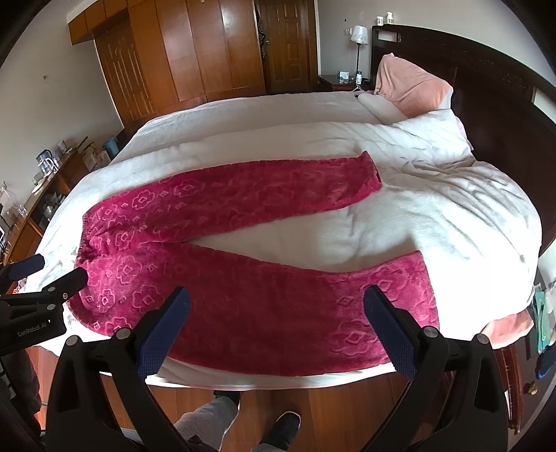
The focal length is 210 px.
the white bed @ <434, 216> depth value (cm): 37
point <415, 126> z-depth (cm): 62
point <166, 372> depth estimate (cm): 33
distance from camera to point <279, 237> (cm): 47
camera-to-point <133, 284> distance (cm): 42
